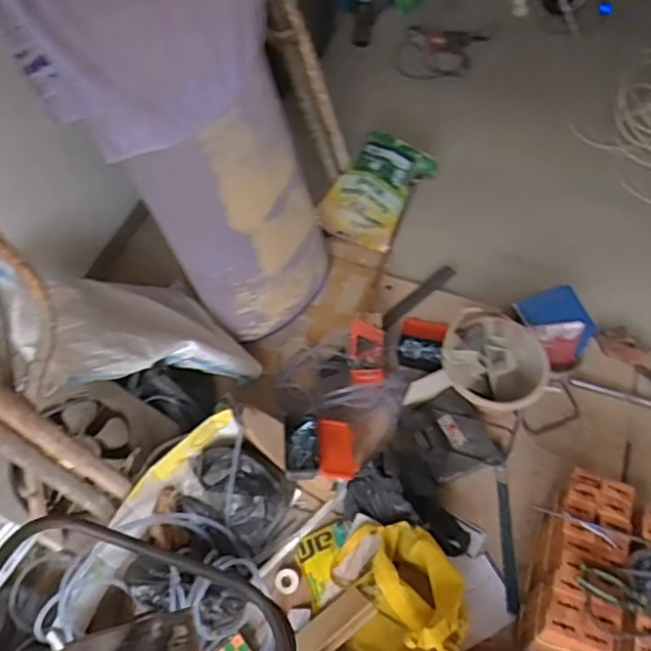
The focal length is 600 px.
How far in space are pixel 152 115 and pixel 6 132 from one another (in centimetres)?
38.2

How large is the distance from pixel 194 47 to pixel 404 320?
931mm

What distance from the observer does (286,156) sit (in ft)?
4.646

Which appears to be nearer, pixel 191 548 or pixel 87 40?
pixel 87 40

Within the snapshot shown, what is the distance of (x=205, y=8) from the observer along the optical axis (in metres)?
1.106

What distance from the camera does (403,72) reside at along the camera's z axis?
2234mm

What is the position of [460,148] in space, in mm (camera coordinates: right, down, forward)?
(439, -576, 1950)

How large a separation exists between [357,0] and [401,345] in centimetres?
143.1

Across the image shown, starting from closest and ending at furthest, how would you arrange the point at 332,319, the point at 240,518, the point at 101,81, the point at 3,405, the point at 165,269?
1. the point at 3,405
2. the point at 101,81
3. the point at 240,518
4. the point at 332,319
5. the point at 165,269

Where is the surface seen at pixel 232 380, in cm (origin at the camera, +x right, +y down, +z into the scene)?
(-24.4, 14.4, 157.3)

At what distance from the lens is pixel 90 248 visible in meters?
1.610

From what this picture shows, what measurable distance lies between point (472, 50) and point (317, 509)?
5.888ft

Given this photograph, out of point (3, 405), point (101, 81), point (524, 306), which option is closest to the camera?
point (3, 405)

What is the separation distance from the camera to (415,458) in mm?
1368

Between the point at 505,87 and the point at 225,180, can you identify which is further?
the point at 505,87

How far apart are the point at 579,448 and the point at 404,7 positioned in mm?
1832

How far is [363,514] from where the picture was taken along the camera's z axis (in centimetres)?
137.6

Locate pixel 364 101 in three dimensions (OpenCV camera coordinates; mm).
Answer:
(151, -858, 2293)

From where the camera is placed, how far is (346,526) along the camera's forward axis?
1.393 m

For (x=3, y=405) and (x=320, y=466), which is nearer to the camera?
(x=3, y=405)

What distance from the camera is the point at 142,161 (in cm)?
128.2

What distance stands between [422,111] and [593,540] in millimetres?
1550

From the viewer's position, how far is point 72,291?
135.4cm
